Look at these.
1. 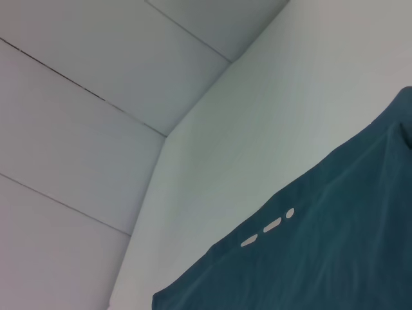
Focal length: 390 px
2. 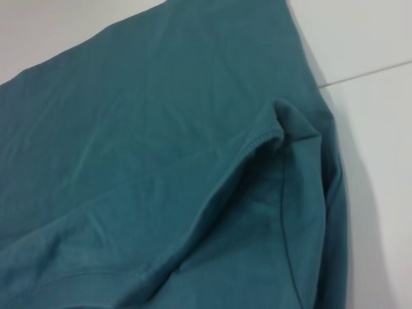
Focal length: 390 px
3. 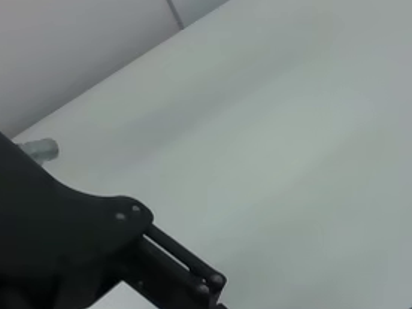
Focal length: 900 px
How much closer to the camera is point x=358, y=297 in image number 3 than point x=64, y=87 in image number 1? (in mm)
764 millimeters
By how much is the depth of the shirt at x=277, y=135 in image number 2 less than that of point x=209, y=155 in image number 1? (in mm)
570 millimeters
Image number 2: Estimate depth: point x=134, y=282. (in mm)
287 millimeters
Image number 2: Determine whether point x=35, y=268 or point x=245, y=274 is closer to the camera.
Point x=245, y=274
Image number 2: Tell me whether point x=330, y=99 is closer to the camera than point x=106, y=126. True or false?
True
